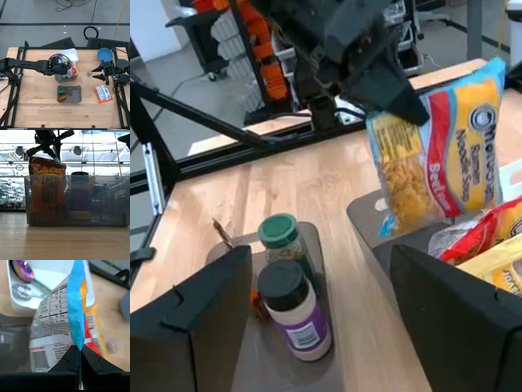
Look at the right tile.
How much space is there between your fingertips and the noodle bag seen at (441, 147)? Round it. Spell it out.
Twenty-three centimetres
